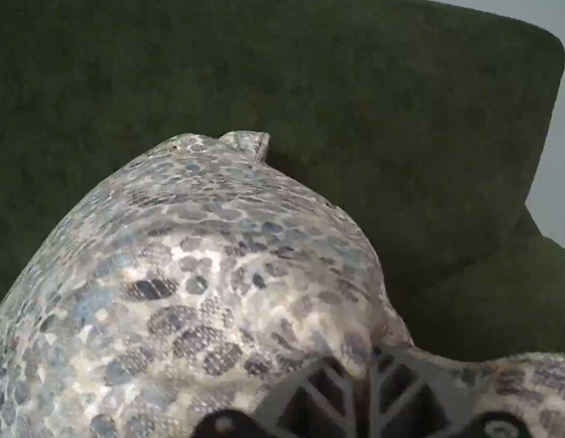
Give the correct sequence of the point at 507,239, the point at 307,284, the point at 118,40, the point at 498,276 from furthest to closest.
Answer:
the point at 507,239 > the point at 118,40 > the point at 498,276 > the point at 307,284

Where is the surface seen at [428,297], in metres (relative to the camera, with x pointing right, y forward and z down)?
(0.176, 0.458, 0.096)

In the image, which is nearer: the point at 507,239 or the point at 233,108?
the point at 233,108

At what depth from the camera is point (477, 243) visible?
1.588ft

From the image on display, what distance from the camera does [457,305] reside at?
408 millimetres

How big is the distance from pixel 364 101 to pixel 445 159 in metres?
0.121

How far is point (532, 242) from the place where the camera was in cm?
39.7

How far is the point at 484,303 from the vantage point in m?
0.376

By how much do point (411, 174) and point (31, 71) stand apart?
18.69 inches

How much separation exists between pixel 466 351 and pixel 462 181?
21.2 centimetres

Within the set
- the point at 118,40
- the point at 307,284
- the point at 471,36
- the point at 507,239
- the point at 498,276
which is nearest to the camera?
the point at 307,284

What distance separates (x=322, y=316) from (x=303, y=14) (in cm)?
41.8

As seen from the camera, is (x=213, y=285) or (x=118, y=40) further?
(x=118, y=40)

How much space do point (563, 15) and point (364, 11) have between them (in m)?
0.531

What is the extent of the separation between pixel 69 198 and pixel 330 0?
399 mm

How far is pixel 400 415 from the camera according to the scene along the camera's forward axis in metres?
0.084

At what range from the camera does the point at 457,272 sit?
487 mm

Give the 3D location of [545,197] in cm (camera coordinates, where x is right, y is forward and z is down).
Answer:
(69.8, 94.1, -6.5)

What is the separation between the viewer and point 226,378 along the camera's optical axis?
0.112 m

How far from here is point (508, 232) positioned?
1.642 ft

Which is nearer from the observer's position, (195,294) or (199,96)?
(195,294)

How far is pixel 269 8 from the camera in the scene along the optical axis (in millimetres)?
444

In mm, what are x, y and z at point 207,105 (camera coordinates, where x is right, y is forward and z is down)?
(-87, 468, -129)
